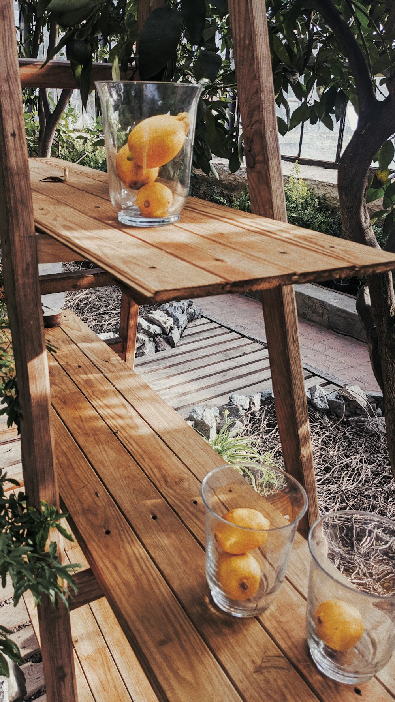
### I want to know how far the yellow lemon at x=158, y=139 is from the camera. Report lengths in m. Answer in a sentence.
The yellow lemon at x=158, y=139 sits 1.25 m from the camera.

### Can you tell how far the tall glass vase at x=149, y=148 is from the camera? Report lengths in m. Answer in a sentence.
The camera sees the tall glass vase at x=149, y=148 at a depth of 1.26 m.

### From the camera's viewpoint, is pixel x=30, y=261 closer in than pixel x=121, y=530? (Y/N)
Y.

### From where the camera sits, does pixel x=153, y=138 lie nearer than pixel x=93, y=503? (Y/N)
Y.

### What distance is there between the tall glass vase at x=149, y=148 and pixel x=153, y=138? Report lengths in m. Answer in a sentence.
From the tall glass vase at x=149, y=148 to pixel x=153, y=138 it is 0.02 m.

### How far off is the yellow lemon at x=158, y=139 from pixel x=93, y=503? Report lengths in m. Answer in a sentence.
The distance of pixel x=93, y=503 from the yellow lemon at x=158, y=139 is about 0.73 m.

